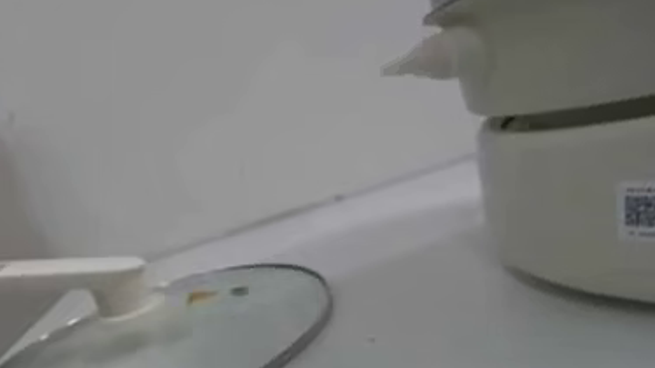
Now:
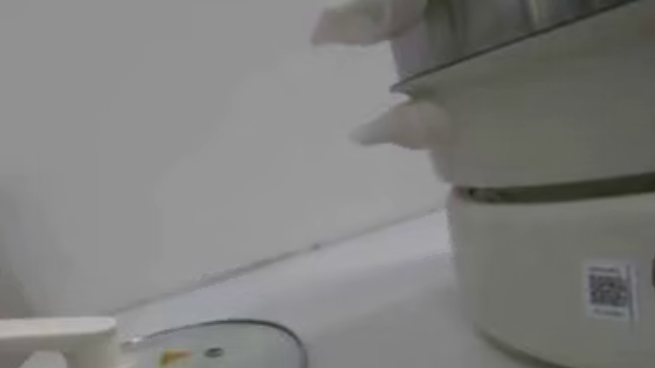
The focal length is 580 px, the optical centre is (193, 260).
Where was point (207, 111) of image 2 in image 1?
[231, 57]
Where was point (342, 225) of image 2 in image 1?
[366, 174]
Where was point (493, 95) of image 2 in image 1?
[532, 15]
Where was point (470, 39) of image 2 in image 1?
out of view
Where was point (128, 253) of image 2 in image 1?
[151, 202]
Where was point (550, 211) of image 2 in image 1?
[587, 134]
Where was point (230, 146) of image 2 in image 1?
[254, 93]
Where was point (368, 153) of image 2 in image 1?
[395, 100]
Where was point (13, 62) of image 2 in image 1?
[34, 8]
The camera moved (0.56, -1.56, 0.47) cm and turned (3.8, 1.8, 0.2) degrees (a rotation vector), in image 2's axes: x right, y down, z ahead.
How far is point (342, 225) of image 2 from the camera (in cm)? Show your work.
Match in image 1: (366, 174)
Lens distortion: small
With the camera's turn undone = (366, 174) rotated by (-3.8, -1.8, -0.2) degrees = (345, 213)
Shift in y = 213 - 225 = -12 px
Pixels from centre = 213 - 260 = -47 px
Depth = (focal length * move down - pixels from centre * move ahead) / shift = (580 * (-1.56) - (-47) * 0.47) / (-12) = (-904.8 - (-22.09)) / (-12) = -882.71 / (-12) = 73.6 cm
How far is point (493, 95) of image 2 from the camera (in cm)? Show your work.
Match in image 1: (532, 15)
Lens distortion: small
With the camera's turn undone = (532, 15) rotated by (-3.8, -1.8, -0.2) degrees = (499, 62)
Shift in y = 62 - 95 = -33 px
Pixels from centre = 62 - 260 = -198 px
Depth = (focal length * move down - pixels from centre * move ahead) / shift = (580 * (-1.56) - (-198) * 0.47) / (-33) = (-904.8 - (-93.06)) / (-33) = -811.74 / (-33) = 24.6 cm
